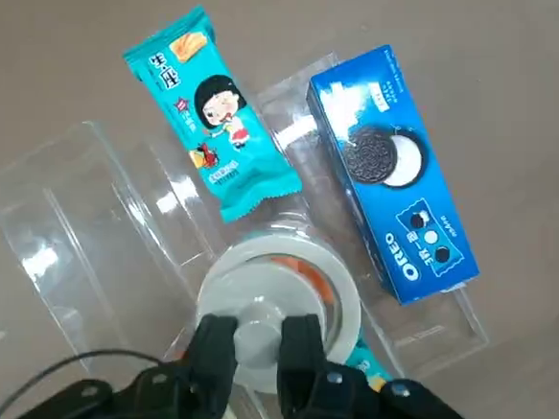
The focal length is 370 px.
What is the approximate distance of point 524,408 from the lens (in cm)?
34.9

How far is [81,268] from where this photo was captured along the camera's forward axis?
35.2 centimetres

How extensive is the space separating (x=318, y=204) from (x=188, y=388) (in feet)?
0.826

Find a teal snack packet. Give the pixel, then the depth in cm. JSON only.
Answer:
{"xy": [214, 112], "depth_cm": 21.8}

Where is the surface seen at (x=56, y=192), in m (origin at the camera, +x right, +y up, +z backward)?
(-0.210, 0.016, -0.349)

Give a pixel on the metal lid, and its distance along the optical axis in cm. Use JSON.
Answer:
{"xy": [258, 336], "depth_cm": 13.2}

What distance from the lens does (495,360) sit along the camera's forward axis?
347 millimetres

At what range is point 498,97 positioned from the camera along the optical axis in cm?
33.6

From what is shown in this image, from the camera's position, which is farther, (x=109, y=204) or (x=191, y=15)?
(x=109, y=204)

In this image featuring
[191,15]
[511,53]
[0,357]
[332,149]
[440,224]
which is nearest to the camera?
[191,15]

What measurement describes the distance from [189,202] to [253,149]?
0.148m

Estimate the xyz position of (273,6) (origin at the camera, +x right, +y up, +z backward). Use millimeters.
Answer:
(-5, 184, -337)

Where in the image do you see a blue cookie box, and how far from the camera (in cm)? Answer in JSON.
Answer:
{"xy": [391, 170], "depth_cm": 25.8}

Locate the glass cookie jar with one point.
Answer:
(335, 285)

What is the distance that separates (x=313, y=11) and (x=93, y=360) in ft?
1.274

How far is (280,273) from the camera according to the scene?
0.485 ft

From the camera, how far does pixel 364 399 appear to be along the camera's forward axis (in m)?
0.098

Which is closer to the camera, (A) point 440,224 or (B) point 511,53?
(A) point 440,224

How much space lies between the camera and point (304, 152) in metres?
0.342

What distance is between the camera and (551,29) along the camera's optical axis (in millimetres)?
332

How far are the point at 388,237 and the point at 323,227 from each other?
92mm
